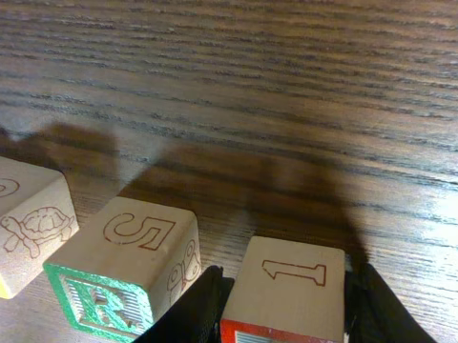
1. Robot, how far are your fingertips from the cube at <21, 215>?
roughly 77 mm
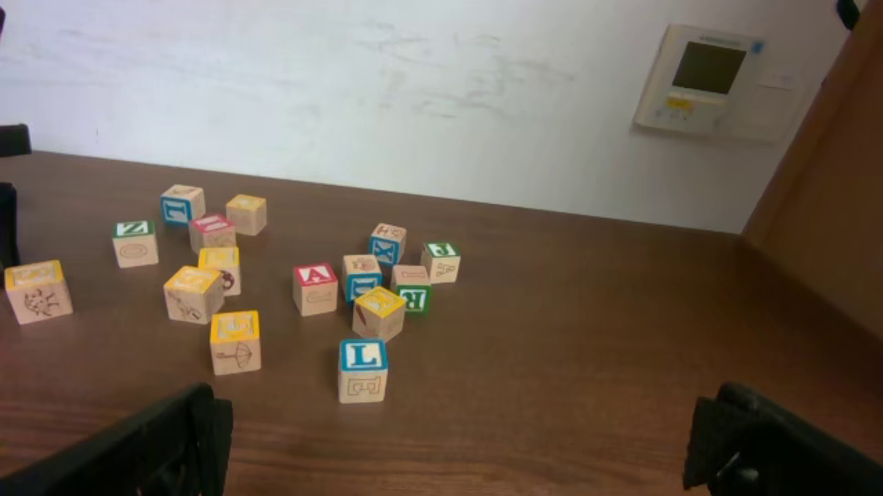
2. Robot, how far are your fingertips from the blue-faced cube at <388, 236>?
roughly 362 mm
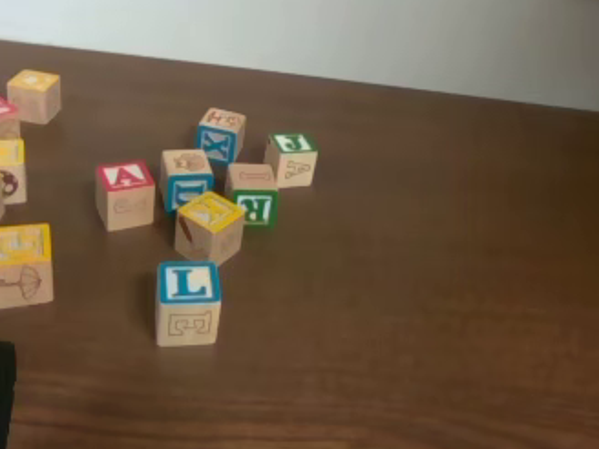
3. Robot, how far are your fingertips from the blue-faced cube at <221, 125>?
roughly 362 mm
